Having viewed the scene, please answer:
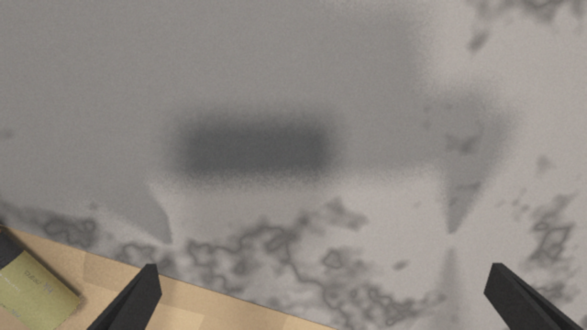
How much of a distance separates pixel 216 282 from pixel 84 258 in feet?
0.149

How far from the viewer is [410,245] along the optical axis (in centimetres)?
11.3

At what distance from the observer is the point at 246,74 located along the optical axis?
0.087m

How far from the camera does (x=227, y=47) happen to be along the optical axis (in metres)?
0.085

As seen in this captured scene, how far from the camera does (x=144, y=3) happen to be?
0.080 metres

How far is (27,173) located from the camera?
3.75 inches

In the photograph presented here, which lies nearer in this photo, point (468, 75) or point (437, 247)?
point (468, 75)

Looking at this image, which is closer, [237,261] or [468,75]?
[468,75]

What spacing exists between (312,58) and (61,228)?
0.320ft

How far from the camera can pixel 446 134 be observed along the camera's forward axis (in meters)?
0.097

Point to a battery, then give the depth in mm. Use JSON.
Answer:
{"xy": [32, 289], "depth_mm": 98}

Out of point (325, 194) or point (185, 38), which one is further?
point (325, 194)

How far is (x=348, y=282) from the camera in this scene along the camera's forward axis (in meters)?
0.118

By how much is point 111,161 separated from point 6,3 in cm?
4.6

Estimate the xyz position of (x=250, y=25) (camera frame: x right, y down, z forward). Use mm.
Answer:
(-11, -37, 83)

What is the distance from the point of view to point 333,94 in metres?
0.091

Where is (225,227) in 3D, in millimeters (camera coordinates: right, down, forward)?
(-23, 21, 106)

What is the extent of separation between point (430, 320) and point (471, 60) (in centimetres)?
10.1
